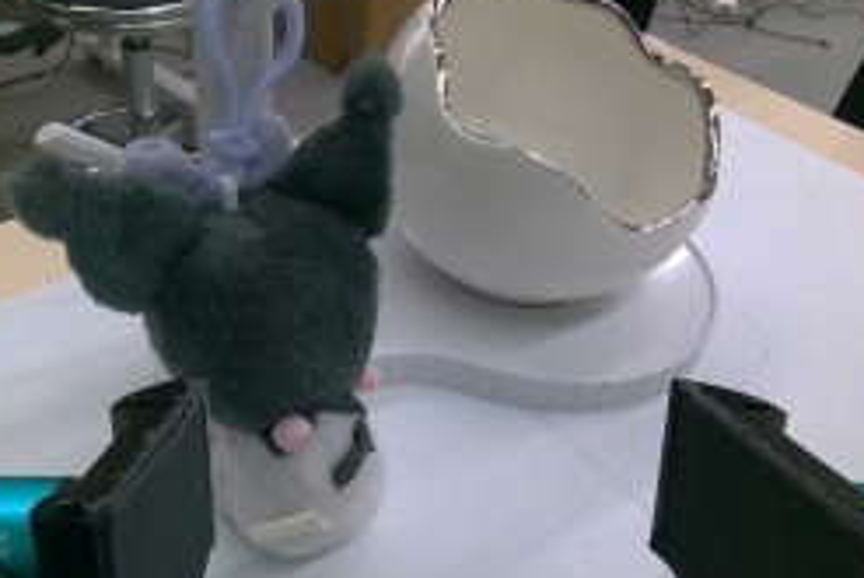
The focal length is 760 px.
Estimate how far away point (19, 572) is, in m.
0.08
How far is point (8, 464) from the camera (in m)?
0.24
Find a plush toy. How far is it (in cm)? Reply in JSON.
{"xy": [243, 267], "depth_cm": 17.6}
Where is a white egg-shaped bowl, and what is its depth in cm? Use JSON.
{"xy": [557, 124], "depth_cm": 33.2}
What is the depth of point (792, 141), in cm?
47.5
